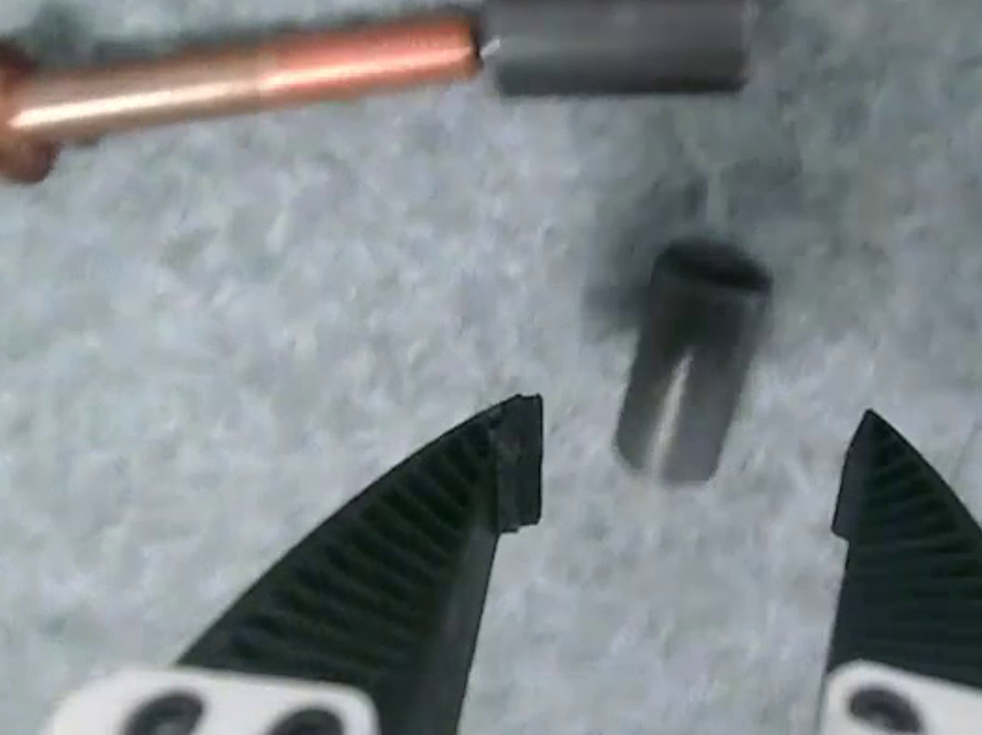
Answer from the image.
**What is the real-world size of the loose sleeve seen at x=693, y=360 at its longest? Use m. Answer in JSON.**
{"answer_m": 0.039}

**How wide is the loose sleeve seen at x=693, y=360, so I know how far to open the claw? Use m. Answer in JSON.**
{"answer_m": 0.018}

